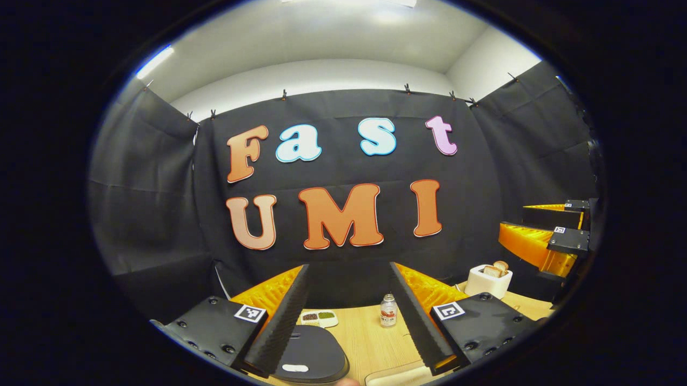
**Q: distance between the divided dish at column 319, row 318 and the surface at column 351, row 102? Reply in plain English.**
approx 122.9cm

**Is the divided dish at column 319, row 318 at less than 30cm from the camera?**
No.

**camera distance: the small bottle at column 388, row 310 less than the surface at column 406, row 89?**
Yes.

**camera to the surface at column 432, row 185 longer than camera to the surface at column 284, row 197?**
No.

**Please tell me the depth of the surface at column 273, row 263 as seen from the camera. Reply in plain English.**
Roughly 77.5cm.

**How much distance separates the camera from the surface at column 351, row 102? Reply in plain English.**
About 81.4cm.

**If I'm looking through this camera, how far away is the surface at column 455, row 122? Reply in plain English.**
The depth is 73.0cm.

